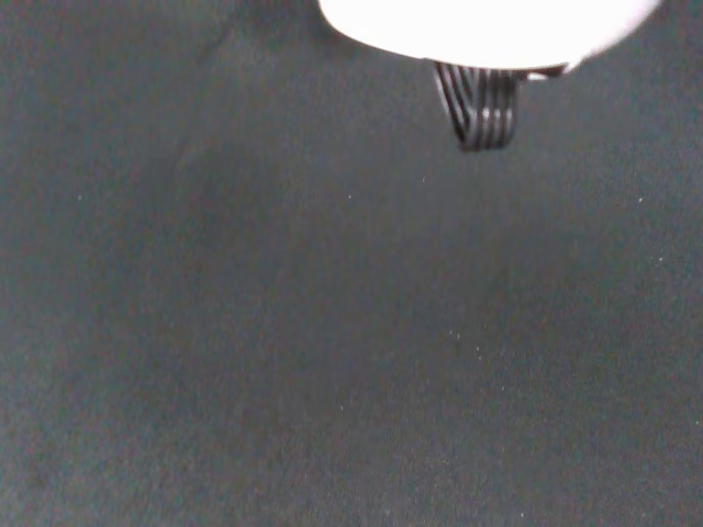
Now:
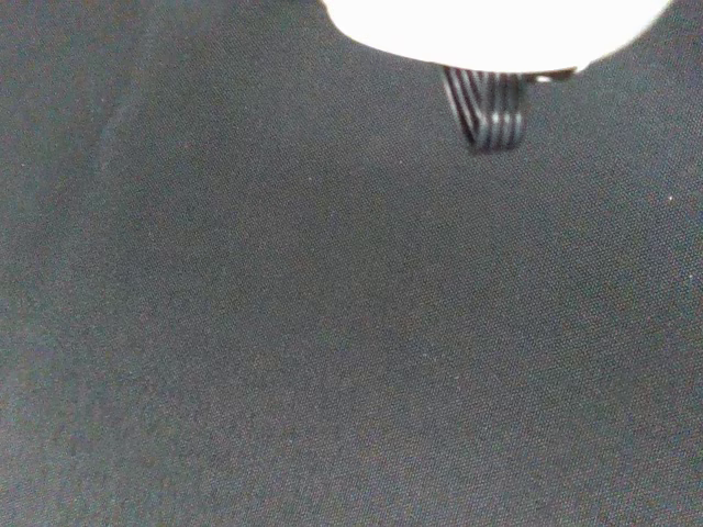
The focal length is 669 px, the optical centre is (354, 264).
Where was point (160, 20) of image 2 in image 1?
[221, 76]
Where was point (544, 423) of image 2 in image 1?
[548, 383]
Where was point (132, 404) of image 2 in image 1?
[206, 386]
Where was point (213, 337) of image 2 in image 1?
[272, 328]
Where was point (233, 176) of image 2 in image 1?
[285, 197]
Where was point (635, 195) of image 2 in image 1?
[612, 200]
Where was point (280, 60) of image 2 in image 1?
[321, 105]
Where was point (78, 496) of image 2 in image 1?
[161, 466]
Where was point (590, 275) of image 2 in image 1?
[579, 264]
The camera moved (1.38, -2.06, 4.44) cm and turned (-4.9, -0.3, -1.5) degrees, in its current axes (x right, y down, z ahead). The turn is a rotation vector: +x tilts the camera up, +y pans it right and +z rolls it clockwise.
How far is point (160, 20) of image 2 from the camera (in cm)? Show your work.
Same point in image 1: (221, 76)
Lens distortion: small
Corrected for the turn = (221, 76) rotated by (4.9, 0.3, 1.5) degrees = (227, 9)
Disparity in x = 227 - 160 = 67 px
Pixels from centre = 227 - 354 = -127 px
Depth = (focal length * move right - pixels from centre * move ahead) / disparity = (669 * 1.38 - (-127) * 4.44) / 67 = (923.22 - (-563.88)) / 67 = 1487.1 / 67 = 22.2 cm
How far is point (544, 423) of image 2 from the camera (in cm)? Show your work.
Same point in image 1: (548, 383)
Lens distortion: small
Corrected for the turn = (548, 383) rotated by (4.9, 0.3, 1.5) degrees = (547, 330)
Disparity in y = 330 - 423 = -93 px
Pixels from centre = 330 - 264 = 66 px
Depth = (focal length * move down - pixels from centre * move ahead) / disparity = (669 * (-2.06) - 66 * 4.44) / (-93) = (-1378.14 - 293.04) / (-93) = -1671.18 / (-93) = 18.0 cm
